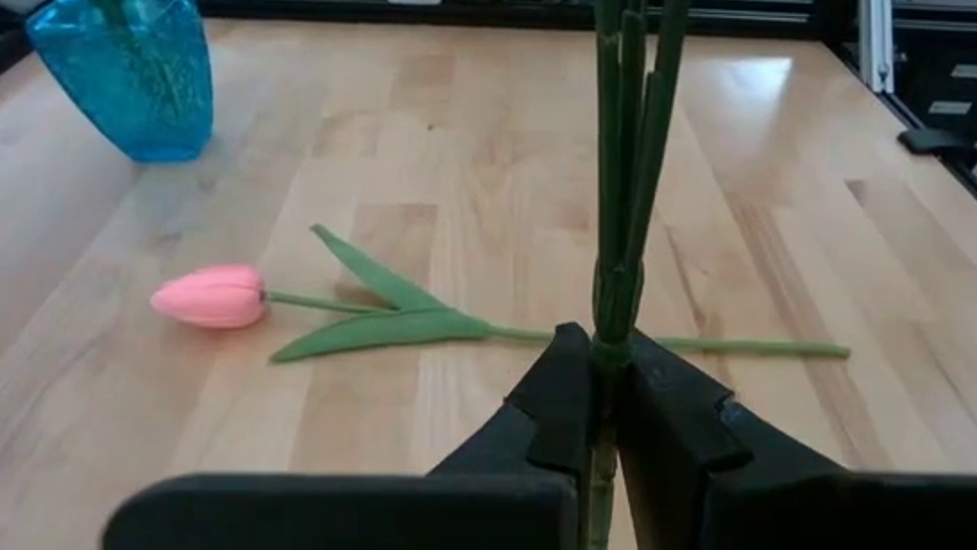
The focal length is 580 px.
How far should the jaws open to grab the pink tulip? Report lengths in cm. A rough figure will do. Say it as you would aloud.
Three centimetres.

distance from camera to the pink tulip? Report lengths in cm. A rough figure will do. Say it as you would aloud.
Twenty-six centimetres.

